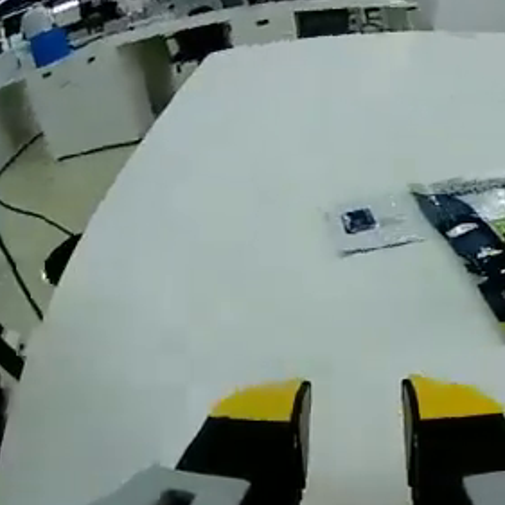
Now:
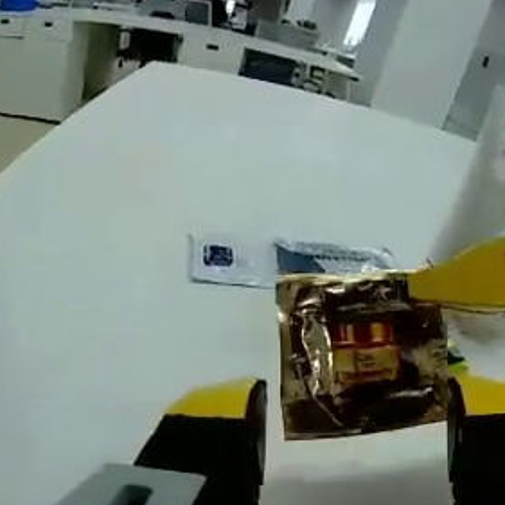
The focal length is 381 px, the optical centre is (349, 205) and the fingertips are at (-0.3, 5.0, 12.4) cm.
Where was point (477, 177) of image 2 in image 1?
out of view
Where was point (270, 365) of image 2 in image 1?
[452, 312]
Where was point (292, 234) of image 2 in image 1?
[422, 178]
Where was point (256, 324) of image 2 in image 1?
[426, 279]
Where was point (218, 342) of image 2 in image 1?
[390, 304]
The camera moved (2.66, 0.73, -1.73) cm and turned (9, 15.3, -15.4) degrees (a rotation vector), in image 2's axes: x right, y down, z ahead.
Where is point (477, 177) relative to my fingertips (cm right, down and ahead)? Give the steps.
Same point in image 1: out of view, so can't triangulate
Depth ≈ 27.1 cm
Right of the camera ≈ 9.5 cm
Down from the camera ≈ -2.2 cm
Offset = (right, down, depth) - fingertips = (9.5, -2.2, 27.1) - (-0.3, 5.0, 12.4) = (9.8, -7.2, 14.7) cm
Between the fingers? no
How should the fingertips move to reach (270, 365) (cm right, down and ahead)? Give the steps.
Same point in image 1: (452, 312)
Lens distortion: too large to triangulate
Depth ≈ 20.5 cm
Right of the camera ≈ -4.6 cm
Down from the camera ≈ 9.3 cm
Offset = (right, down, depth) - fingertips = (-4.6, 9.3, 20.5) - (-0.3, 5.0, 12.4) = (-4.3, 4.3, 8.1) cm
Between the fingers? no
